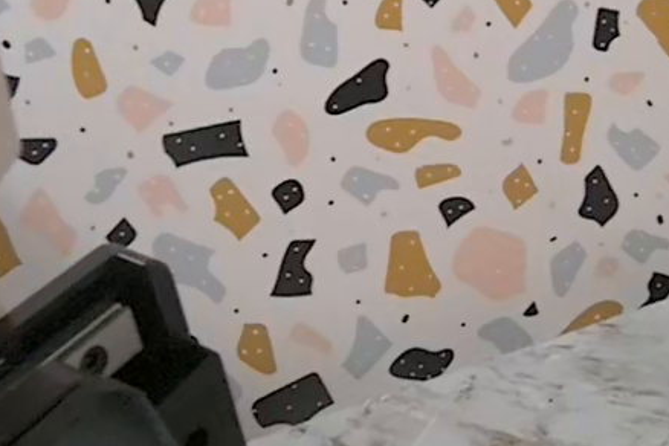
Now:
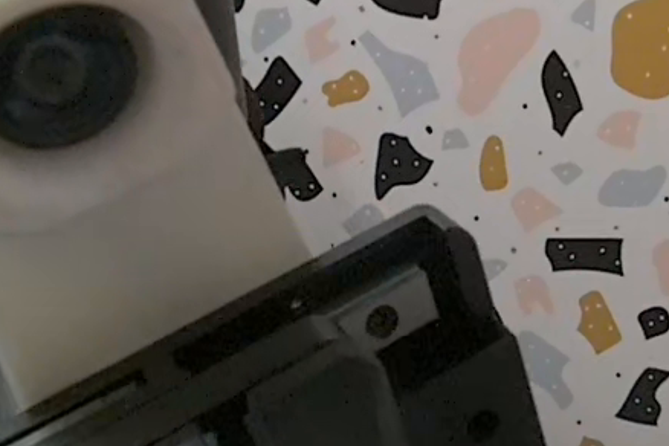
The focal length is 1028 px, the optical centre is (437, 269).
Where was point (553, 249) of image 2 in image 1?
[172, 145]
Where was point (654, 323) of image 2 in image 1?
[288, 196]
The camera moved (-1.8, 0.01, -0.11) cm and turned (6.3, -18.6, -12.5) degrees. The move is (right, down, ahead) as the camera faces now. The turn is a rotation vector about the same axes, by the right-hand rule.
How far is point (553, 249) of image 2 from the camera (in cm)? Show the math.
Same point in image 1: (172, 145)
Lens distortion: small, but non-square pixels can throw off triangulation
Depth by eye ≈ 70.4 cm
